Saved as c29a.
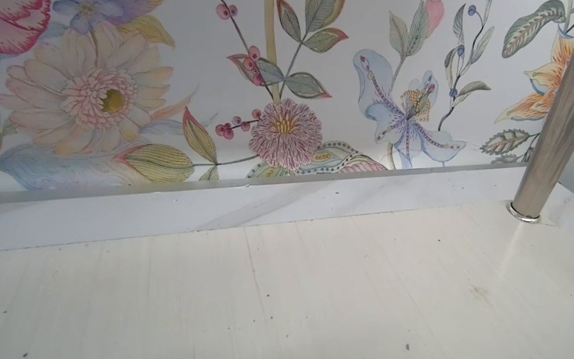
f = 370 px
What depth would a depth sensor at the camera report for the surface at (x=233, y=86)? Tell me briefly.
The scene depth at the surface at (x=233, y=86) is 16.8 inches.

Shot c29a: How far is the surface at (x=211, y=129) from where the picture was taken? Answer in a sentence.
Looking through the camera, the surface at (x=211, y=129) is about 17.3 inches away.

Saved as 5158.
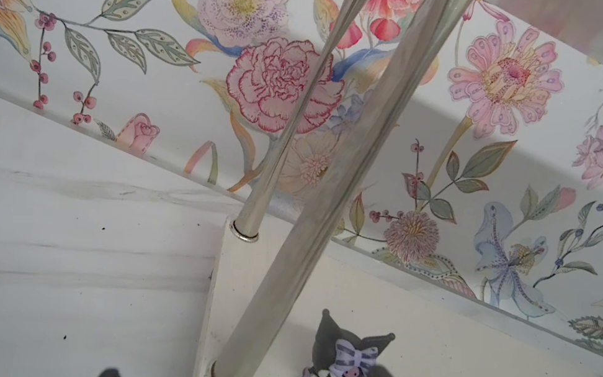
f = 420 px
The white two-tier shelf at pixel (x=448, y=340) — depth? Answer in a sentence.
The white two-tier shelf at pixel (x=448, y=340) sits 17.8 inches from the camera.

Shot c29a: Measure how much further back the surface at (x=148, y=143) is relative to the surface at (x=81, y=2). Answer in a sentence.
Taking the surface at (x=81, y=2) as the reference, the surface at (x=148, y=143) is farther away by 2.7 inches.

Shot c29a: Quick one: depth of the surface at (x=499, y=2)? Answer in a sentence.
By my estimate, the surface at (x=499, y=2) is 17.6 inches from the camera.

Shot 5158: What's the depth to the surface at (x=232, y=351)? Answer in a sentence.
The z-distance from the camera to the surface at (x=232, y=351) is 10.4 inches.

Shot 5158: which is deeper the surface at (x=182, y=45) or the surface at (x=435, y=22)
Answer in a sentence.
Between the surface at (x=435, y=22) and the surface at (x=182, y=45), the one that lies farther from the camera is the surface at (x=182, y=45).

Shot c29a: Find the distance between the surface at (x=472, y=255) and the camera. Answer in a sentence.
The distance between the camera and the surface at (x=472, y=255) comes out to 9.8 inches.

